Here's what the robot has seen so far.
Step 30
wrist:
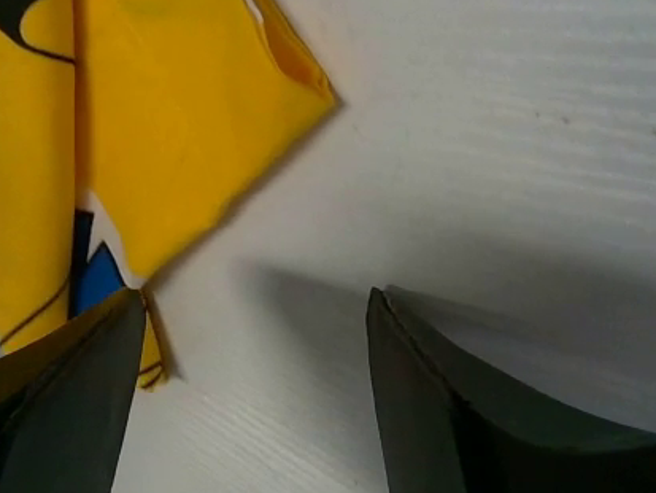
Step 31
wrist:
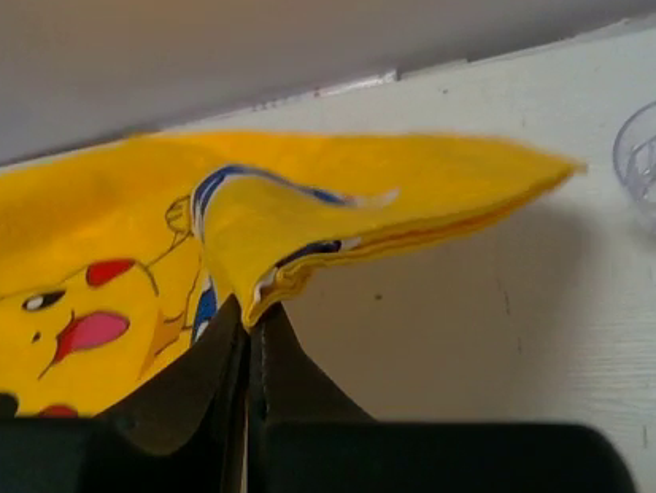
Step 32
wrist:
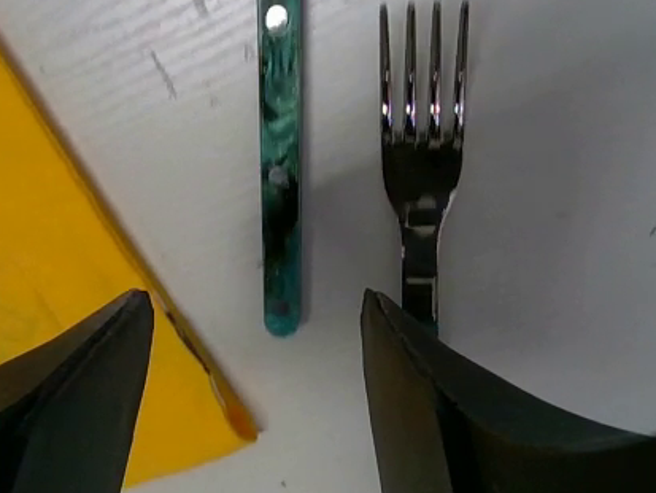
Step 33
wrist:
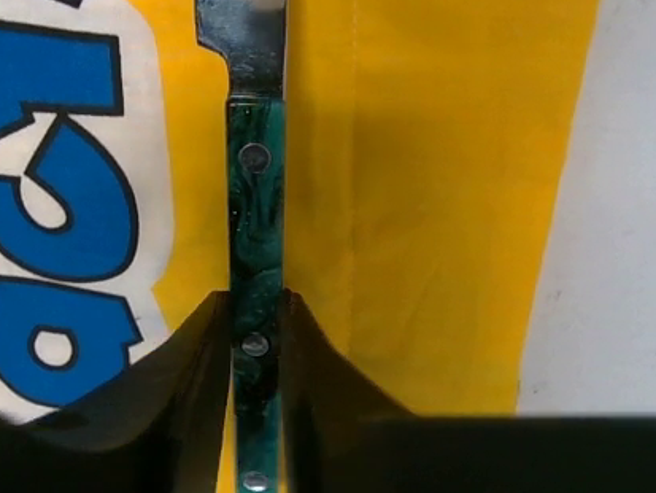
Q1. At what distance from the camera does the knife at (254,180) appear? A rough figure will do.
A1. About 5 inches.

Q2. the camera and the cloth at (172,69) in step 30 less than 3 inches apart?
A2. No.

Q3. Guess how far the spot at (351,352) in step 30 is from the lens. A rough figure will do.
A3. It's about 6 inches away.

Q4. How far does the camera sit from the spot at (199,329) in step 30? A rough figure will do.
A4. About 8 inches.

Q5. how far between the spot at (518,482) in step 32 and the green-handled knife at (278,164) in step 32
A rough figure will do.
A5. roughly 6 inches

